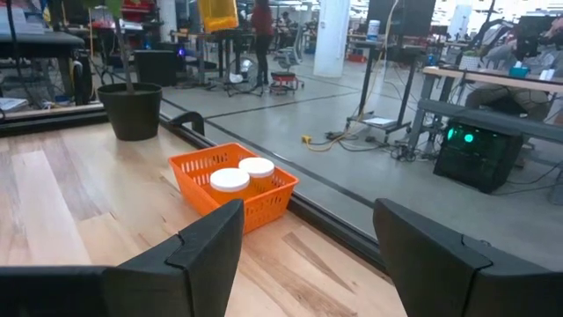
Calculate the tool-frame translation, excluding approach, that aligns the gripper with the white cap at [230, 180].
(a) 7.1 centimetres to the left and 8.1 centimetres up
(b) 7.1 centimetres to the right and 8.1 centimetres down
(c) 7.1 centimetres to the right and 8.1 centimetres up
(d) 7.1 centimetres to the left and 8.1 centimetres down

d

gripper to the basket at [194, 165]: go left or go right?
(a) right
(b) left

b

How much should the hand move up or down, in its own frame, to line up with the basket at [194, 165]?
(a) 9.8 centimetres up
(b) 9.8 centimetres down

b

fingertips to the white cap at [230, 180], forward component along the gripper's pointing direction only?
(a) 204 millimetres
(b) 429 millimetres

a

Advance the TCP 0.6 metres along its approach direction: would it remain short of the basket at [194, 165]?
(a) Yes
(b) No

b

